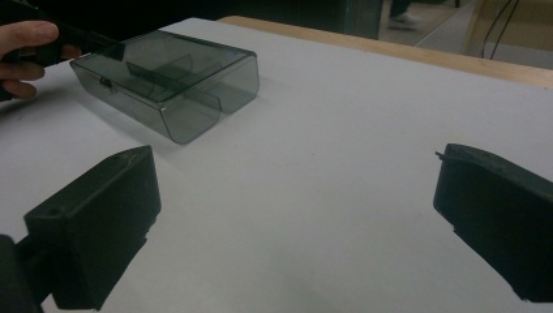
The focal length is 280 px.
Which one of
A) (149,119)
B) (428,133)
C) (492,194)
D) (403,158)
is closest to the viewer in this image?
(492,194)

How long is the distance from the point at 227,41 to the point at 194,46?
0.150 meters

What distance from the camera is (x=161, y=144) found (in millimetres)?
271

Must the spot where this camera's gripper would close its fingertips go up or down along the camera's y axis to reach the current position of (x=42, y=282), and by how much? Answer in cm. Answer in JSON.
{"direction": "down", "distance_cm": 1.7}

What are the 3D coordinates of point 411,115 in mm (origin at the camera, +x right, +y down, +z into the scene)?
(132, -40, 275)

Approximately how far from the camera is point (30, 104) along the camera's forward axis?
1.164ft

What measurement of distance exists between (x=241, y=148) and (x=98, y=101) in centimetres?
22.1

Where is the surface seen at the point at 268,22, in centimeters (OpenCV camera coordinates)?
(-1.7, -28.1, 59.5)

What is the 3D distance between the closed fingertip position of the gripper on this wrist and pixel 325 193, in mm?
103

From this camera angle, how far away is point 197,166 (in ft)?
0.795

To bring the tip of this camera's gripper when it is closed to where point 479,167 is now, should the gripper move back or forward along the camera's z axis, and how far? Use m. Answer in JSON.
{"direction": "back", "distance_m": 0.040}

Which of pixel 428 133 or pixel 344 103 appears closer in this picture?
pixel 428 133

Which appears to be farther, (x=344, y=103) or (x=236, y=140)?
(x=344, y=103)

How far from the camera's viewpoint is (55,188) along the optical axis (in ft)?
0.776

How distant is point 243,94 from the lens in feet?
0.997

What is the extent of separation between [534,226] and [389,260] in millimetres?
115

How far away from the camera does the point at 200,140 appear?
271 millimetres

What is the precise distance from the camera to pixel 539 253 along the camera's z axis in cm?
6.2

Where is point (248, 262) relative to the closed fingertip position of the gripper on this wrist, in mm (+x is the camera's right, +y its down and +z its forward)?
(-26, 58, 60)

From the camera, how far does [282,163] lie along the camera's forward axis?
9.33 inches

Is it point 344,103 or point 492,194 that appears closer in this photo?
point 492,194

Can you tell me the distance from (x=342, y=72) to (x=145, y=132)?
0.791ft

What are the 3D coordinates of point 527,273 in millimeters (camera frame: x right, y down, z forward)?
(57, 27, 64)

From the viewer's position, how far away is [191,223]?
7.82 inches

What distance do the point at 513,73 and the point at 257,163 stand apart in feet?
1.171

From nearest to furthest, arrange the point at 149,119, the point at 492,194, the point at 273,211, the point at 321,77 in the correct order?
the point at 492,194 → the point at 273,211 → the point at 149,119 → the point at 321,77

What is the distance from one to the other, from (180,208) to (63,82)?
0.330 meters
